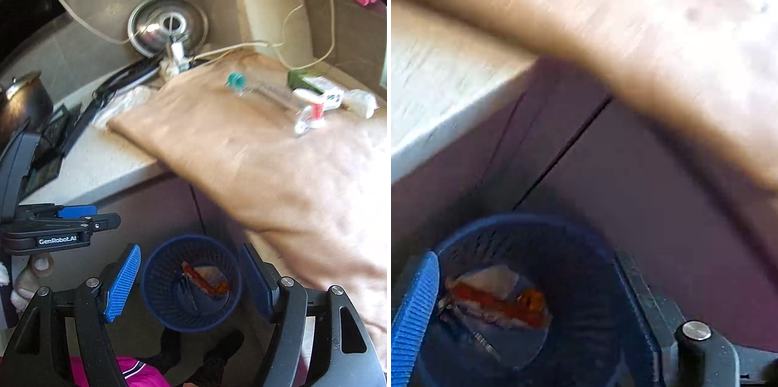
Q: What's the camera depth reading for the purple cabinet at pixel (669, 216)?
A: roughly 33.8 cm
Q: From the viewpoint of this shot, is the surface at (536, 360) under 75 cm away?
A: yes
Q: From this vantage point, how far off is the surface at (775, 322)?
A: roughly 31.7 cm
